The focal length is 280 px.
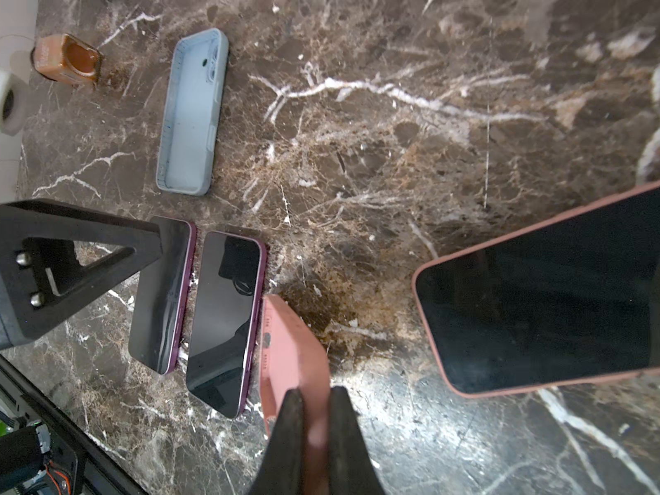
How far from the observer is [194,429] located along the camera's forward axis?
263 millimetres

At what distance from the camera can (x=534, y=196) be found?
0.525 feet

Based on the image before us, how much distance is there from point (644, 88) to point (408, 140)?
4.40 inches

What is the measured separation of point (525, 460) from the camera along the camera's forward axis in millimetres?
157

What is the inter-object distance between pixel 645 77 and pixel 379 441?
0.239 meters

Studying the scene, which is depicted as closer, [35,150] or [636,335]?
[636,335]

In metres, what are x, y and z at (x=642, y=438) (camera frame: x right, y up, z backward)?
(0.147, -0.085, -0.139)

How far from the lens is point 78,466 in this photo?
331 millimetres

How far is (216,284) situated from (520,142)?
0.245 m

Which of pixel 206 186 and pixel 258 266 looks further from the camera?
pixel 206 186

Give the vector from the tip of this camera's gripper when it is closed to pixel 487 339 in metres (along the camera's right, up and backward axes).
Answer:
(0.092, 0.002, -0.063)

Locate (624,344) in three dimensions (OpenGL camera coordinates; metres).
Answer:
(0.136, -0.042, -0.135)

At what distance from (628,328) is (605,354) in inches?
0.59

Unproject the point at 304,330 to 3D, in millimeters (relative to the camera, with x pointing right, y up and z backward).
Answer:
(-11, -34, -121)

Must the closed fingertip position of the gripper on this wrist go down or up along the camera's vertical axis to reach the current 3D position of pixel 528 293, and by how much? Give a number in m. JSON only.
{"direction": "up", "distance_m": 0.027}

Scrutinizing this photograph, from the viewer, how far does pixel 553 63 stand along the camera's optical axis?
0.158 m

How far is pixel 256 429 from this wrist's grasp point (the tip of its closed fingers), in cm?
17.6

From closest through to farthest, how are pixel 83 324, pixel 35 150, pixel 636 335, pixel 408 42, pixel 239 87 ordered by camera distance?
pixel 636 335 → pixel 408 42 → pixel 239 87 → pixel 83 324 → pixel 35 150

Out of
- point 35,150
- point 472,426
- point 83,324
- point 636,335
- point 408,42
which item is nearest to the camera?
point 636,335

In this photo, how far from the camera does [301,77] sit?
22.7 centimetres

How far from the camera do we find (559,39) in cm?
15.8

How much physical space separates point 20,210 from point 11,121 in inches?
2.70

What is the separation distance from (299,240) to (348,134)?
0.085m

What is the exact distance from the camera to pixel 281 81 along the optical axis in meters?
0.236

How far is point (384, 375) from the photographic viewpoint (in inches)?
7.47

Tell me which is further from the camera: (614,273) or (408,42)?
(408,42)

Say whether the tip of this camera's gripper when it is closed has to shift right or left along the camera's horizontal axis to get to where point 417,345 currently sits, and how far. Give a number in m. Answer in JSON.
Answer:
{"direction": "right", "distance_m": 0.061}
